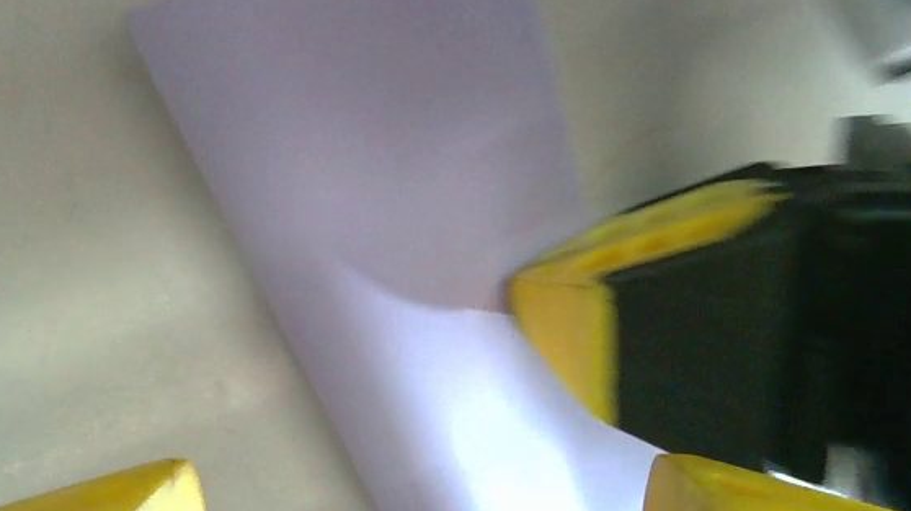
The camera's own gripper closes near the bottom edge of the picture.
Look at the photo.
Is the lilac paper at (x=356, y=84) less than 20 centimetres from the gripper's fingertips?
Yes.
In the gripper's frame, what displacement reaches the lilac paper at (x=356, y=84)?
1.4 centimetres left, 4.4 centimetres up, 7.1 centimetres forward.
